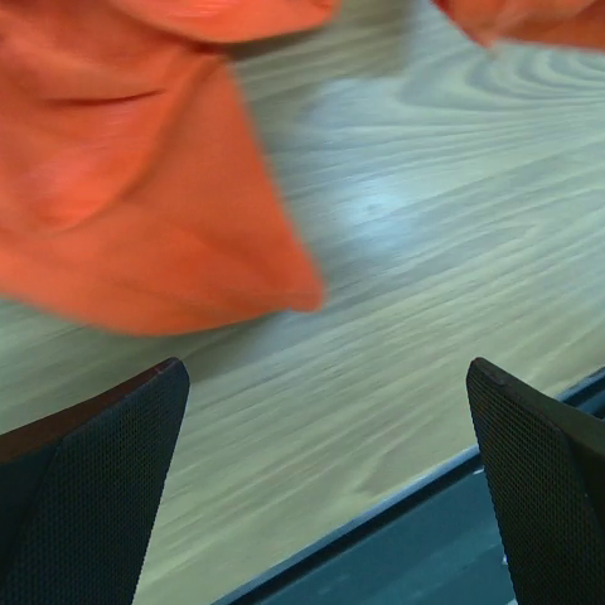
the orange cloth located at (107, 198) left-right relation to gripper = left
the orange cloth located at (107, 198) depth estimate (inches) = 5.5
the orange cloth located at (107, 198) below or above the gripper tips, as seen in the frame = above
